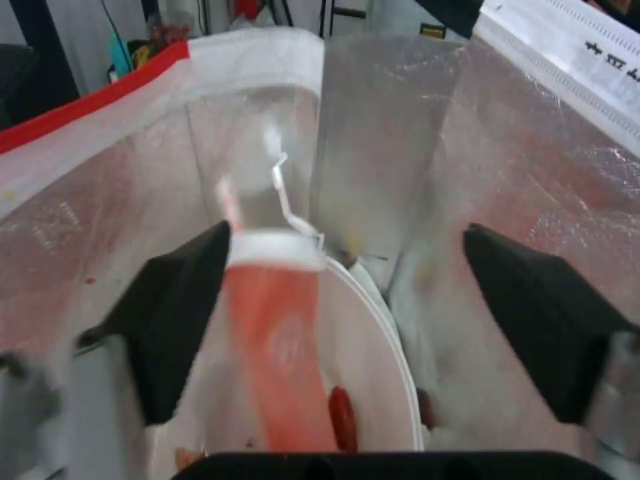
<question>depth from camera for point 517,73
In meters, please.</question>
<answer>0.200 m</answer>
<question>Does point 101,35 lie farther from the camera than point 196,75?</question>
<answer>Yes</answer>
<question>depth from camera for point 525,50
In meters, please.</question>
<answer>0.185 m</answer>
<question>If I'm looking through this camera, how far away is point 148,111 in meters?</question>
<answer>0.188 m</answer>
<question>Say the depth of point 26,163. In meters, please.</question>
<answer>0.151 m</answer>
